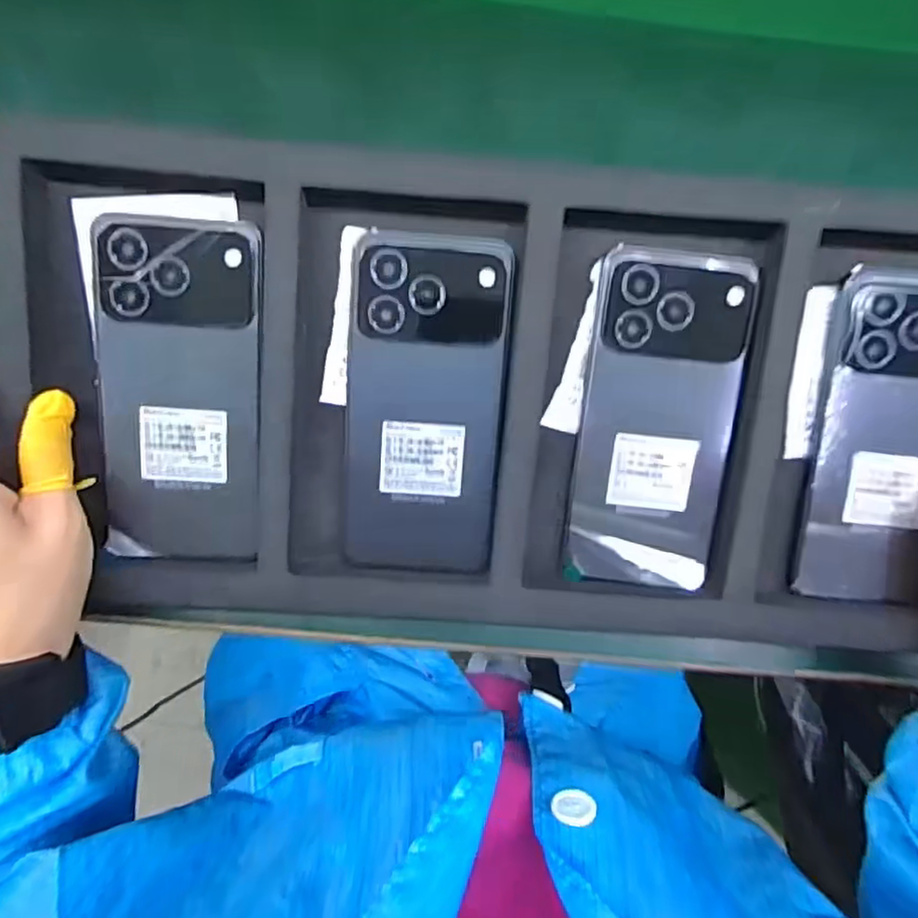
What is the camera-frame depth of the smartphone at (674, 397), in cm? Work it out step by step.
Edge pixels: (681, 250), (641, 586)
Actual size across the line of sight ≈ 16.4 cm
Size in the image = √((681 − 641)² + (586 − 250)²) = 338 px
Focal length ≈ 660 px
Depth = focal length × actual size / size in the image = 660 × 16.4 / 338 = 32.0 cm
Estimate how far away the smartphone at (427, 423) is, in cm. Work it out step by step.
Edge pixels: (436, 235), (412, 570)
Actual size across the line of sight ≈ 16.2 cm
Size in the image = √((436 − 412)² + (570 − 235)²) = 336 px
Depth = focal length × actual size / size in the image = 660 × 16.2 / 336 = 31.8 cm
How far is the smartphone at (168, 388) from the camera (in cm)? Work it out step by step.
Edge pixels: (178, 219), (172, 559)
Actual size across the line of sight ≈ 15.9 cm
Size in the image = √((178 − 172)² + (559 − 219)²) = 340 px
Depth = focal length × actual size / size in the image = 660 × 15.9 / 340 = 30.9 cm
